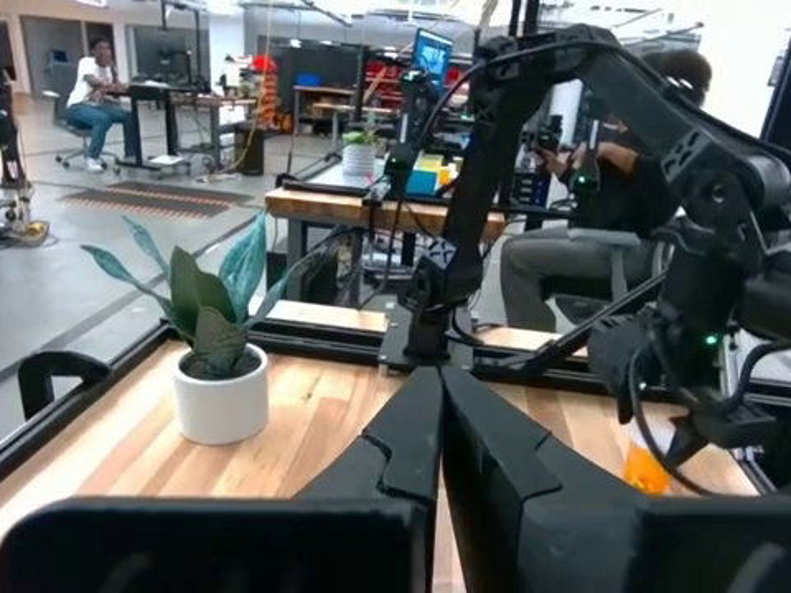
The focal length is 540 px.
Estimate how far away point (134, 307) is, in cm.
292.2
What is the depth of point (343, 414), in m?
0.633
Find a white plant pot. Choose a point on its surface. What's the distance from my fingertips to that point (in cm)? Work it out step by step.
Where the fingertips would meet: at (448, 394), depth ≈ 11.0 cm
White plant pot: at (221, 406), depth ≈ 54.6 cm
Ahead = object depth - fingertip depth = 54.6 - 11.0 = 43.6 cm
Right of the fingertips ≈ -19.2 cm
Down from the fingertips ≈ 8.9 cm
Total distance = √(ahead² + right² + down²) = √(43.6² + (-19.2)² + 8.9²) = 48.5 cm
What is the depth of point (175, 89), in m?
4.784
